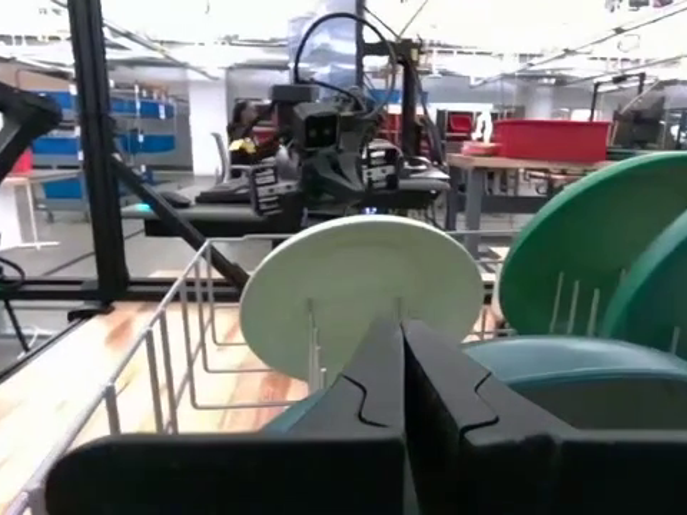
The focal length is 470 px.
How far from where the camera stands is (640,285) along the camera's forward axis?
0.310 m

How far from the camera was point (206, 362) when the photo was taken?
1.645 feet

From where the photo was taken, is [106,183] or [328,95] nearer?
[328,95]

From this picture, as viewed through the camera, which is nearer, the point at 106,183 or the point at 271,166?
the point at 271,166

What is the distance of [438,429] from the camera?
0.231 ft

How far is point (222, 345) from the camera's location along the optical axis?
53.7 cm

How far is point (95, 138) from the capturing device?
2.320 feet

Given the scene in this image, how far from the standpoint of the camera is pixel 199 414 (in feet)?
1.355

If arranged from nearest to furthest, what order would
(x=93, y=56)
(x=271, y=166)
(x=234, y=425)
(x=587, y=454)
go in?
(x=587, y=454) < (x=234, y=425) < (x=271, y=166) < (x=93, y=56)

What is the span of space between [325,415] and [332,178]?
18.96 inches

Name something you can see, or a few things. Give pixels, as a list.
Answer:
- teal plate [583, 379]

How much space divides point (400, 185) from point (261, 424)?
0.331 metres

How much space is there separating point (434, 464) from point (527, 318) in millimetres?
480

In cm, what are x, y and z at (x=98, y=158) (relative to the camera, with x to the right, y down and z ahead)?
(-37.4, -15.2, 71.4)

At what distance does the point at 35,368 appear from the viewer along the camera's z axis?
0.487 metres

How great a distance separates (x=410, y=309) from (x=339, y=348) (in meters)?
0.073

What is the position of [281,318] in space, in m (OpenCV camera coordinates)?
(-0.052, 0.051, 0.391)

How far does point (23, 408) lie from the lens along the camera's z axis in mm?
418
